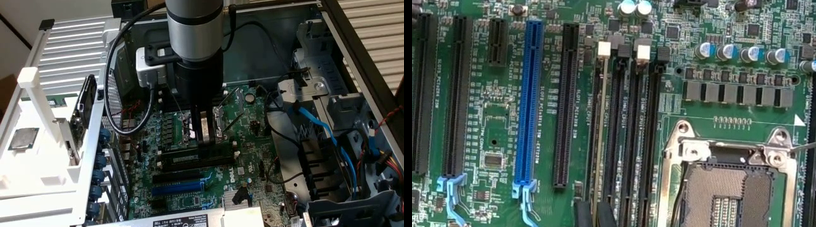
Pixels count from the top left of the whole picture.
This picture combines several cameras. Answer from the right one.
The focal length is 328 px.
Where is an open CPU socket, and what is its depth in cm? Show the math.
Position in the image: (732, 205)
Edges: (660, 191), (793, 200)
Apparent span = √((793 - 660)² + (200 - 191)²) = 133 px
Actual span ≈ 7.7 cm
Distance from the camera = focal length · actual span / apparent span = 328 · 7.7 / 133 = 19.0 cm
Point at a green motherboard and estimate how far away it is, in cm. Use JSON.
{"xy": [743, 19], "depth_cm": 18.7}
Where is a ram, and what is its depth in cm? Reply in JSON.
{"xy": [594, 134], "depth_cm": 18.8}
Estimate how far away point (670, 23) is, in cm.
18.8
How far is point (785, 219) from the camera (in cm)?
18.6
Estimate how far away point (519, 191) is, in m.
0.178
